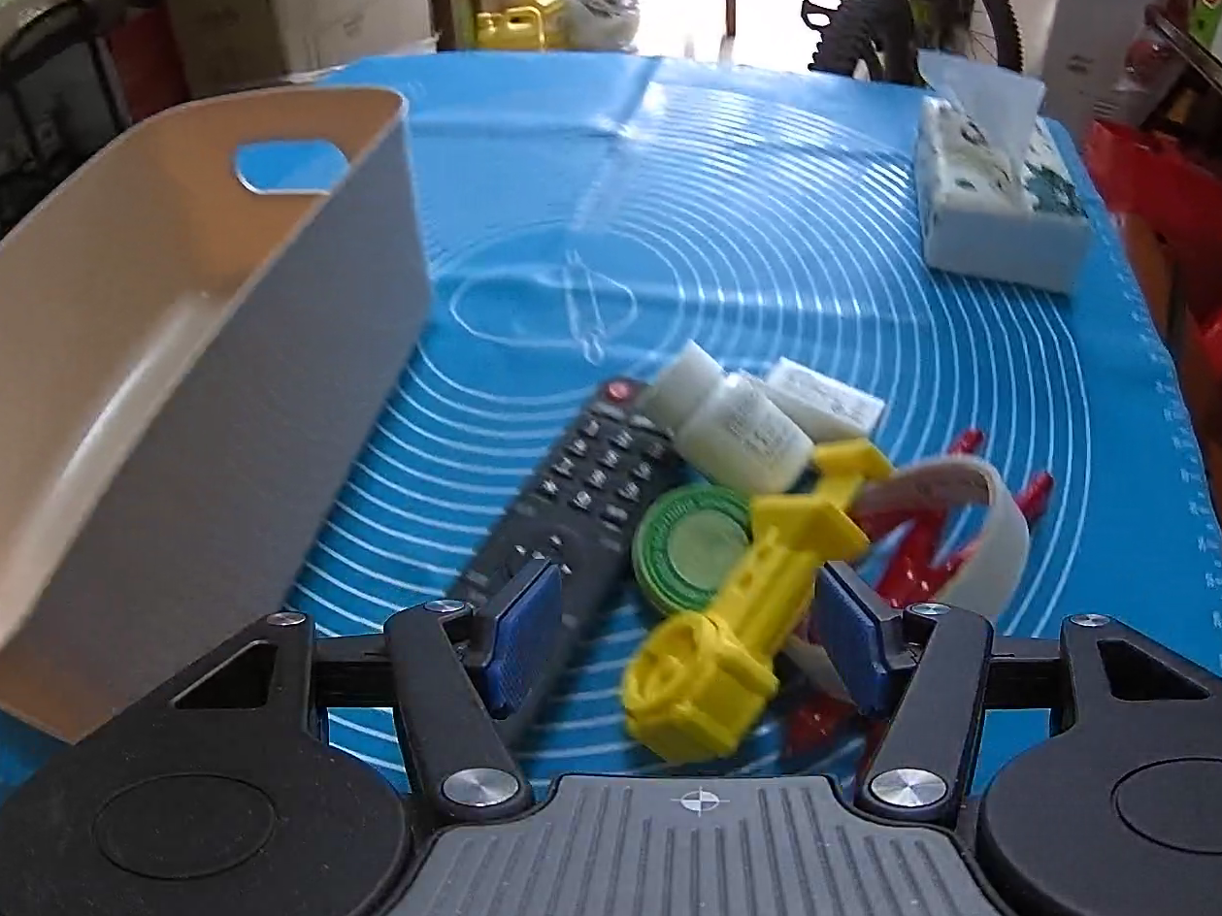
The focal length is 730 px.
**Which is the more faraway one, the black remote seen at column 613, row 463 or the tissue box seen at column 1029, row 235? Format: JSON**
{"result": "tissue box"}

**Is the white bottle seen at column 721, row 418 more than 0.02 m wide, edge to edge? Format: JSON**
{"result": true}

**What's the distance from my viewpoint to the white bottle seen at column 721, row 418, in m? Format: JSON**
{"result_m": 0.25}

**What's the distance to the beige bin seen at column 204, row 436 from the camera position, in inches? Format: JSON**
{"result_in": 7}

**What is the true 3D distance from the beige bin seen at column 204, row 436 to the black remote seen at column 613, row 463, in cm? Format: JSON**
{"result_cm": 15}

